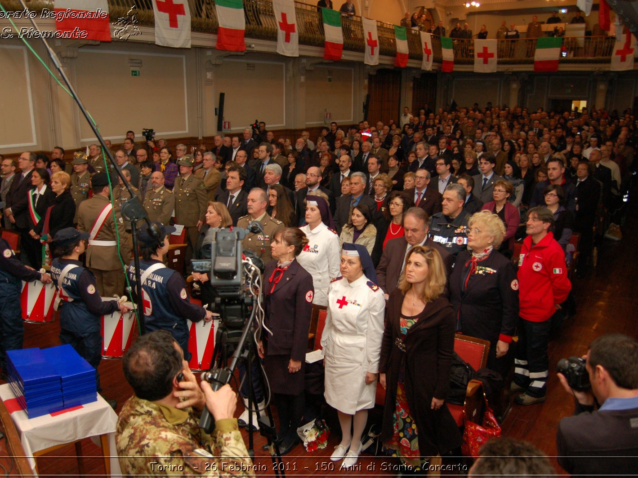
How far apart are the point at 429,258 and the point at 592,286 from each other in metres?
5.01

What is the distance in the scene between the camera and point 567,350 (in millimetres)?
5192

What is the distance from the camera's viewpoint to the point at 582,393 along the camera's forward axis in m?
2.18

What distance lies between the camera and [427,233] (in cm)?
425

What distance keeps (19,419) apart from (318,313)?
7.33ft

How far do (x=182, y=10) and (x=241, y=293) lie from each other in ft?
30.8

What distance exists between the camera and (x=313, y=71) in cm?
1644

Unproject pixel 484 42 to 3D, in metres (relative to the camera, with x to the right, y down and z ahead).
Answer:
(6.33, -7.51, 19.95)

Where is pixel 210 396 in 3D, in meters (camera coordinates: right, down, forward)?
(-0.38, 0.56, 1.82)

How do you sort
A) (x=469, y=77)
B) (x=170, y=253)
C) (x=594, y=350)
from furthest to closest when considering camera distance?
(x=469, y=77), (x=170, y=253), (x=594, y=350)

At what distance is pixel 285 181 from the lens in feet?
29.0

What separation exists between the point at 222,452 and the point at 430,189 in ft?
15.7

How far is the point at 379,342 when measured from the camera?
332cm

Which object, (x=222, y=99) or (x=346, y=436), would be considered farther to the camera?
(x=222, y=99)

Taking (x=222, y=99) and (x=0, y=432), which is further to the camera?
(x=222, y=99)

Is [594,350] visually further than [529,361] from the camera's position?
No

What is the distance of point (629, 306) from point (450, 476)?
4305mm

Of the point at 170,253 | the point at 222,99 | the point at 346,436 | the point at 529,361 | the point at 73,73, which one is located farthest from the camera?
the point at 222,99

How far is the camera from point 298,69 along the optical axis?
15718 millimetres

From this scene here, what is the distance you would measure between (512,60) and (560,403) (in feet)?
62.3

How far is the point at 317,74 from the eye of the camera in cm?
1667

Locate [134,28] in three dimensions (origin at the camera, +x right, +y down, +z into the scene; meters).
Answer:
(-3.49, -3.98, 9.76)

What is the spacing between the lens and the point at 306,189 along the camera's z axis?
22.5ft
